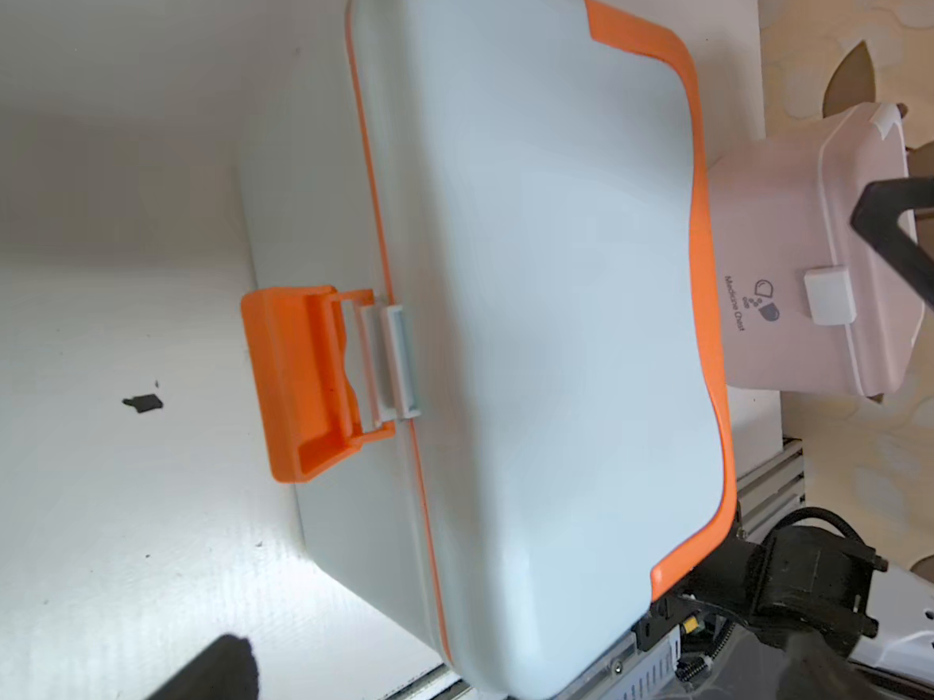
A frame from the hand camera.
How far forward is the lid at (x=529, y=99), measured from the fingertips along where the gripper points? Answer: 5 in
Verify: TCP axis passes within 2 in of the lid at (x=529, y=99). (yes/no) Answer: No
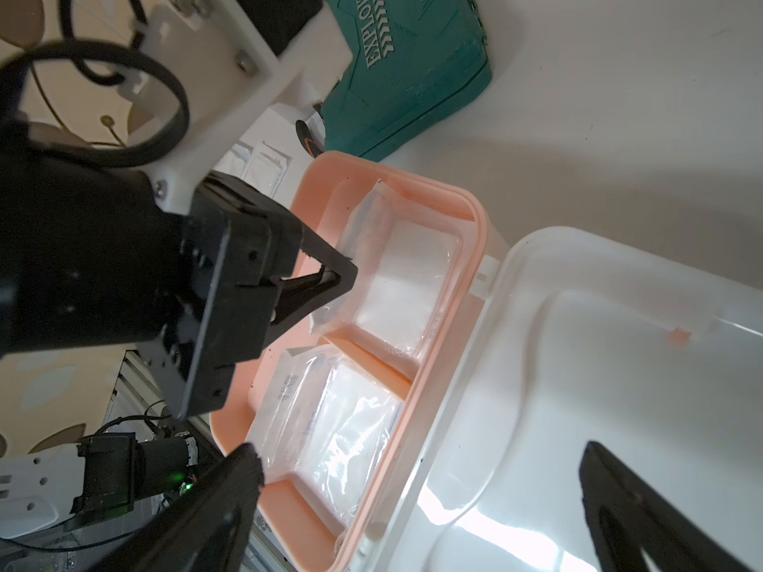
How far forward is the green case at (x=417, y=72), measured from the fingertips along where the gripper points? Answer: 12 in
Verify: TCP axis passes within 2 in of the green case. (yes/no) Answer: No
